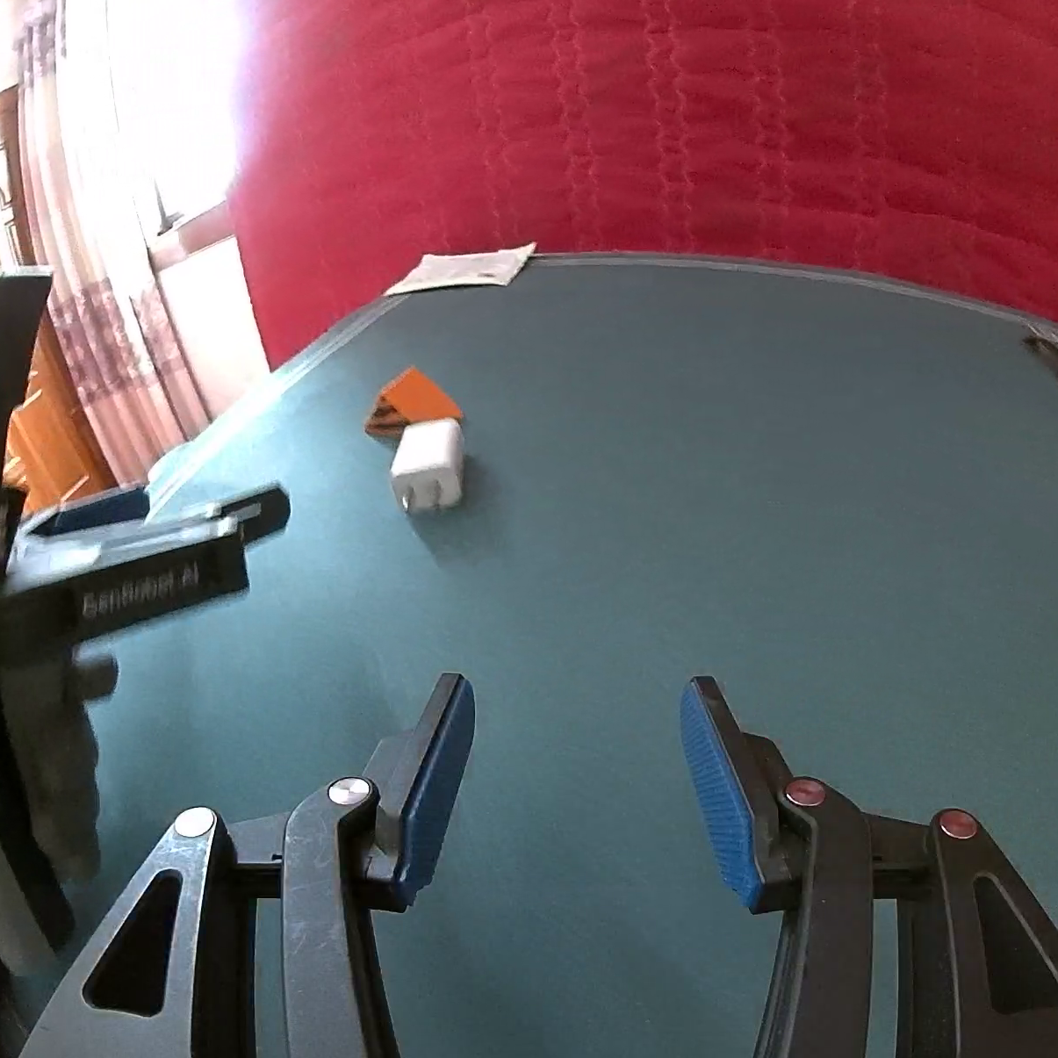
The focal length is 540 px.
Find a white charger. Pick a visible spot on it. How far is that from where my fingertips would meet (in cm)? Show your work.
Where the fingertips would meet: pixel (577, 697), depth ~ 12.9 cm
White charger: pixel (428, 468), depth ~ 22.8 cm
Forward = object depth - fingertip depth = 22.8 - 12.9 = 9.9 cm
Right of the fingertips ~ -6.4 cm
Down from the fingertips ~ -7.1 cm
Straight-line distance = sqrt(forward**2 + right**2 + down**2) = sqrt(9.9**2 + (-6.4)**2 + (-7.1)**2) = 13.8 cm
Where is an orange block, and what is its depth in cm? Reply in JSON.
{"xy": [407, 400], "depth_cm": 28.5}
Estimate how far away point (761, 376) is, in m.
0.298
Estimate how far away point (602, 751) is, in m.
0.153
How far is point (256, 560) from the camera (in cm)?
23.5
